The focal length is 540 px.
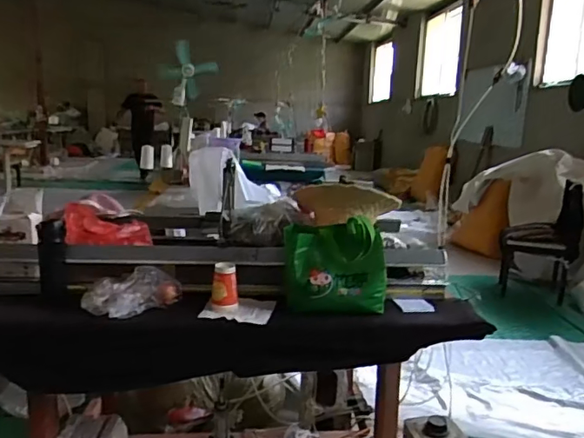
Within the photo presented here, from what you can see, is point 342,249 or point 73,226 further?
point 73,226

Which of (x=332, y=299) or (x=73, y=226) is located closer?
(x=332, y=299)

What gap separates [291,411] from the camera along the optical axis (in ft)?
7.446

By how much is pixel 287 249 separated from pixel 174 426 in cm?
114.3

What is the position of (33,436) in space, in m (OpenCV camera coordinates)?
(-0.665, 0.560, 1.389)

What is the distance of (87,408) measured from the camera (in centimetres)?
199.5

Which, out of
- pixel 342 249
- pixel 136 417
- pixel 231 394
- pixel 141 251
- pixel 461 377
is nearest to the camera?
pixel 342 249

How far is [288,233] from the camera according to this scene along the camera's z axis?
1.347 meters

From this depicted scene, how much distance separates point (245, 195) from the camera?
2.592m

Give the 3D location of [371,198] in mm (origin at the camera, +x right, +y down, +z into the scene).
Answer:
(219, -56, 1487)

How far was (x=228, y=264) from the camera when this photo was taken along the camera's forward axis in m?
1.367

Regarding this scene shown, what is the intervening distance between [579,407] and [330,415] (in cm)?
121.1

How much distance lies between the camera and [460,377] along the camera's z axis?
8.730 feet

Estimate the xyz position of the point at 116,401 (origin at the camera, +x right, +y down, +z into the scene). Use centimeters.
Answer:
(-70.7, 73.5, 217.8)

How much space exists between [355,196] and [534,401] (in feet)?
5.652

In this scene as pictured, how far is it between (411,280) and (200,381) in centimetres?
92.9

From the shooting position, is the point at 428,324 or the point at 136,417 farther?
the point at 136,417

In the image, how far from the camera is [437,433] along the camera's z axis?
1756 mm

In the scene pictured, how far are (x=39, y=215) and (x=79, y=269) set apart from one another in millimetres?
196

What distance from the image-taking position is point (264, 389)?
2265 mm

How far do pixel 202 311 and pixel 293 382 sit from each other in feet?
3.409

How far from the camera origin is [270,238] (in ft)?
4.758

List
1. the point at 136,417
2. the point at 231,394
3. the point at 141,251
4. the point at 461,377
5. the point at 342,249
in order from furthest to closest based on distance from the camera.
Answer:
1. the point at 461,377
2. the point at 136,417
3. the point at 231,394
4. the point at 141,251
5. the point at 342,249
